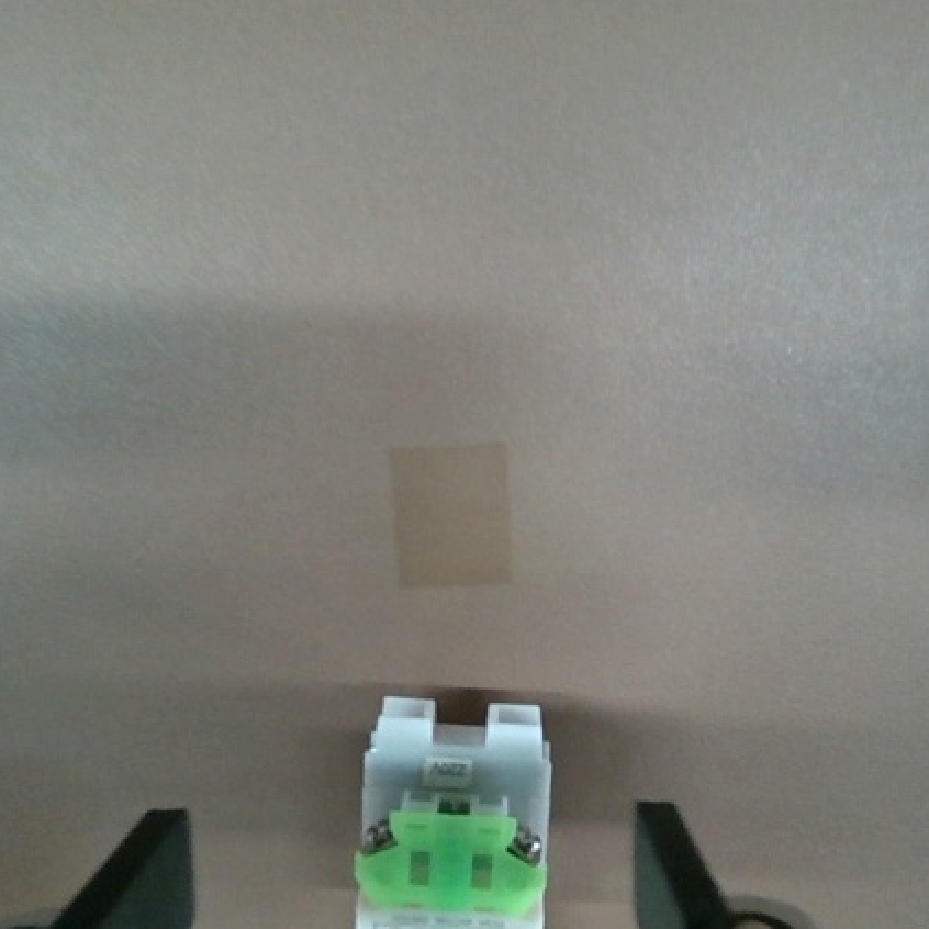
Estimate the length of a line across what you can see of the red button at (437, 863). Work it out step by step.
True size ≈ 3.7 cm
Edge pixels: (354, 860), (547, 869)
Size in pixels = √((547 − 354)² + (869 − 860)²) = 193 px
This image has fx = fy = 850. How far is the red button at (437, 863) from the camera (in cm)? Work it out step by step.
Distance = focal length × true size ÷ size in pixels = 850 × 3.7 ÷ 193 = 16.3 cm
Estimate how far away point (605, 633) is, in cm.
17.8
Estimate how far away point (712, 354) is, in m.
0.165
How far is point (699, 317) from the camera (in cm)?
16.4
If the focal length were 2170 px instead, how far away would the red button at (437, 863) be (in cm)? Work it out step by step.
Distance = focal length × true size ÷ size in pixels = 2170 × 3.7 ÷ 193 = 41.6 cm
